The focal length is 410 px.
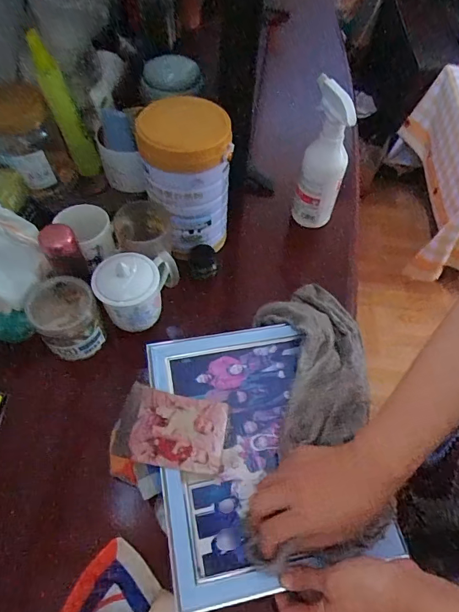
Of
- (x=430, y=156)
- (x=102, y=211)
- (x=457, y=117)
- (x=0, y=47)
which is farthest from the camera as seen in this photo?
(x=430, y=156)

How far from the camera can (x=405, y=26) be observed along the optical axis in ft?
5.84

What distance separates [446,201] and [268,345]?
1063mm

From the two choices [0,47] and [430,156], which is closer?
[0,47]

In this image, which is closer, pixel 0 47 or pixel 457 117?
pixel 0 47

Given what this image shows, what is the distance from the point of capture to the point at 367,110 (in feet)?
5.30

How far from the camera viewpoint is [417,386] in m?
0.39

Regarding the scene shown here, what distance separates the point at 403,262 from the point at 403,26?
1.10 meters

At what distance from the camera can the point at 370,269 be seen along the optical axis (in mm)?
1514

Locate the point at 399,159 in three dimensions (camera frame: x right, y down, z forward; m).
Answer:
(0.643, -0.554, 1.554)

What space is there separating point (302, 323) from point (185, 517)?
0.28 meters

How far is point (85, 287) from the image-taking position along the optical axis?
21.24 inches

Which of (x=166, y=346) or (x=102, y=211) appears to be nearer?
(x=166, y=346)

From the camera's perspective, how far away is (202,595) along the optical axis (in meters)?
0.41

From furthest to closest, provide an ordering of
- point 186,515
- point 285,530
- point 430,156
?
point 430,156, point 186,515, point 285,530

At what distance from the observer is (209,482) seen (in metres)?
0.47

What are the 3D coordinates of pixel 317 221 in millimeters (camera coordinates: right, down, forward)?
(152, -146, 710)

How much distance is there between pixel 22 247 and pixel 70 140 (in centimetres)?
18.3

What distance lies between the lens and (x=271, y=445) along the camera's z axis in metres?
0.49

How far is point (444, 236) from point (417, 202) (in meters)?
0.41

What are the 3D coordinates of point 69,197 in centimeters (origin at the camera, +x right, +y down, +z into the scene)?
(-24.9, -16.9, 63.9)

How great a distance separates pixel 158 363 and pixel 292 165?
1.824 feet

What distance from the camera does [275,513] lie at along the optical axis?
408 millimetres
